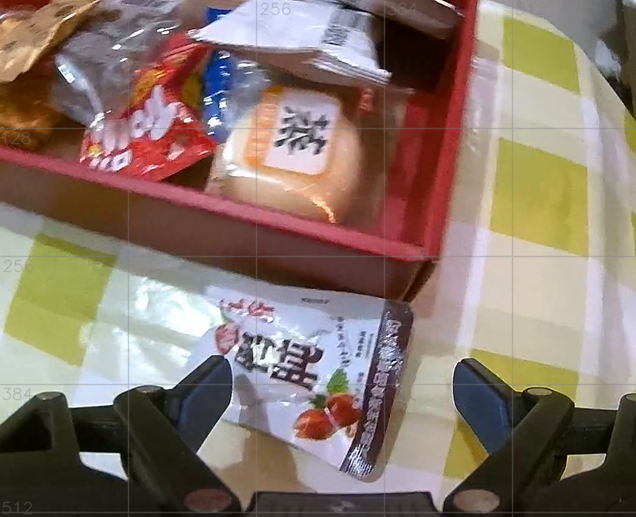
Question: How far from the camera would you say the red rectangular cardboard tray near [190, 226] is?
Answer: 15.3 centimeters

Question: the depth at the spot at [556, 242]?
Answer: 19.7 centimeters

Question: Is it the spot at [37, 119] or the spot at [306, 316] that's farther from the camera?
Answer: the spot at [37, 119]

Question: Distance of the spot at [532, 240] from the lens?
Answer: 19.8 centimeters

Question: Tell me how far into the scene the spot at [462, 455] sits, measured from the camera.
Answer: 16.8 centimeters

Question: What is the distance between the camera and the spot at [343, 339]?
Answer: 16.8 centimeters

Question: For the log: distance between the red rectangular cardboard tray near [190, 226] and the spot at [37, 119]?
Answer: 13.1 centimeters

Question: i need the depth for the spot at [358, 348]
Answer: 16.4 centimeters

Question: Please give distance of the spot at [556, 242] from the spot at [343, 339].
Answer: 11.5 centimeters

